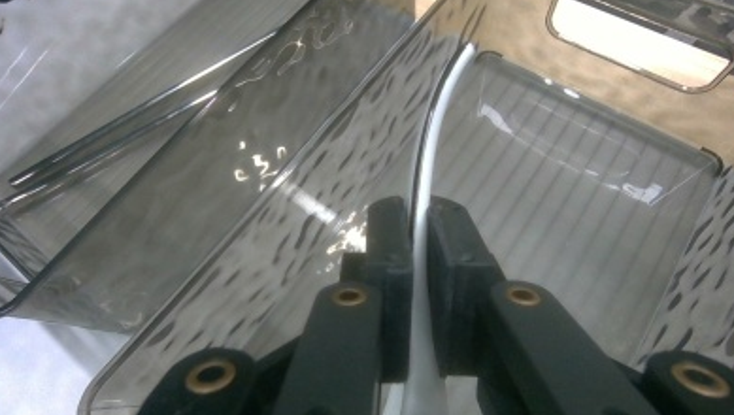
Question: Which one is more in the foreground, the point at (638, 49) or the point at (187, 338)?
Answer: point at (187, 338)

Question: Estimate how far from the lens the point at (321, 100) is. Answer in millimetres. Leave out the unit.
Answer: 229

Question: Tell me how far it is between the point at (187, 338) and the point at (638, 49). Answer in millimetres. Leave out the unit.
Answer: 242

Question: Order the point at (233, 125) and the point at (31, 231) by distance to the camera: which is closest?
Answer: point at (233, 125)

